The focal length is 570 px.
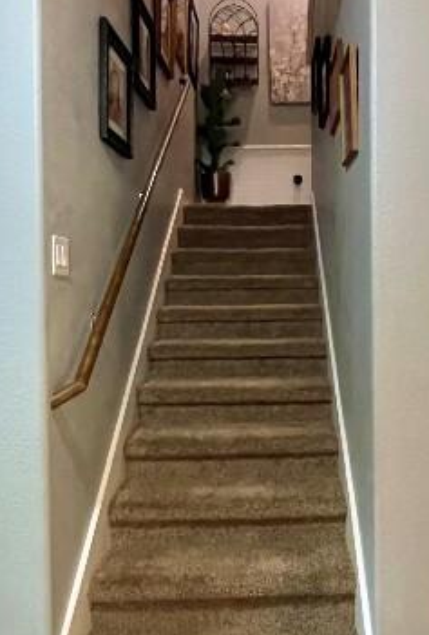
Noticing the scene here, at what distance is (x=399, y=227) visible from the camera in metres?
1.59

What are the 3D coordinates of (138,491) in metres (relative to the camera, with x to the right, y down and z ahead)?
(-0.29, 0.69, 2.36)

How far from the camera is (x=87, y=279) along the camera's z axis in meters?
2.12

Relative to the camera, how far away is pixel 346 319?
2.17 meters

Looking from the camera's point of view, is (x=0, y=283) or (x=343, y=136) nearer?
(x=0, y=283)

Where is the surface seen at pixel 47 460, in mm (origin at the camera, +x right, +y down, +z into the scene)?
(-468, 411, 1732)

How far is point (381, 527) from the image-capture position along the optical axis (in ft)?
5.31

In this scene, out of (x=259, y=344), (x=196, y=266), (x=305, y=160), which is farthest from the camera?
(x=305, y=160)

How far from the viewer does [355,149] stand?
1870 mm

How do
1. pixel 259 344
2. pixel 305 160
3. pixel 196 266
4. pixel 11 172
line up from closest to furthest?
1. pixel 11 172
2. pixel 259 344
3. pixel 196 266
4. pixel 305 160

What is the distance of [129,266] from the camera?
273 centimetres

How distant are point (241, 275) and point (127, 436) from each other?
130 centimetres

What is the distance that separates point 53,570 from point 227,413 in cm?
106

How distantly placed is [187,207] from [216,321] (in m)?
1.36

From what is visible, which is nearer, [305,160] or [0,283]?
[0,283]

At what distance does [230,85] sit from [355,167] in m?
3.64

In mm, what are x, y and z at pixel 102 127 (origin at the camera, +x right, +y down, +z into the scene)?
(-415, -730, 2235)

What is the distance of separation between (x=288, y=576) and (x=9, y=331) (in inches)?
47.8

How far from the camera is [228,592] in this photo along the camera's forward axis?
194 centimetres

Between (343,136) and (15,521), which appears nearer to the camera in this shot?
(15,521)

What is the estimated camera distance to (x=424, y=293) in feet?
5.20

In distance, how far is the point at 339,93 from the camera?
224 cm

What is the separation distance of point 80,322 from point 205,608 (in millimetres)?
1059
